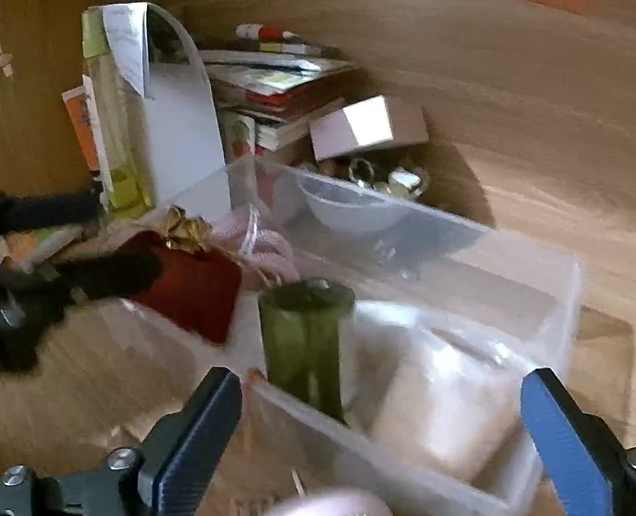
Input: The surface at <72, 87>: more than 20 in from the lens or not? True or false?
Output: False
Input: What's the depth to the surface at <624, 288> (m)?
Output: 0.284
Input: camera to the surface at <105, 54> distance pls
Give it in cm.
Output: 30.2
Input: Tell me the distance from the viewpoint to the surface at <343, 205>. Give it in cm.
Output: 29.6
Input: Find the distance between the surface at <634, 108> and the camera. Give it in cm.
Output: 22.3
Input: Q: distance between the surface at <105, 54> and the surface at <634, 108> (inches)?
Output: 17.2
